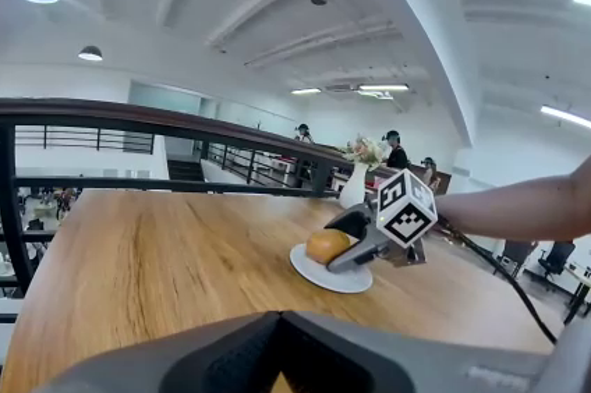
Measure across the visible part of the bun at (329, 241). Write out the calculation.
Real span ≈ 6.5 cm
Opposite edges: (312, 258), (339, 232)
Span in the image = √((339 - 312)² + (258 - 232)²) = 37 px
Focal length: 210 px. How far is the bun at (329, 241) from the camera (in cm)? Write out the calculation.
Distance = focal length × real span / span in the image = 210 × 6.5 / 37 = 36.9 cm
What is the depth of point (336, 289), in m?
0.299
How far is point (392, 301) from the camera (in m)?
0.300
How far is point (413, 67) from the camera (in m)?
3.246
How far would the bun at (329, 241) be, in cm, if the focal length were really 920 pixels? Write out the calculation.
Distance = focal length × real span / span in the image = 920 × 6.5 / 37 = 161.6 cm
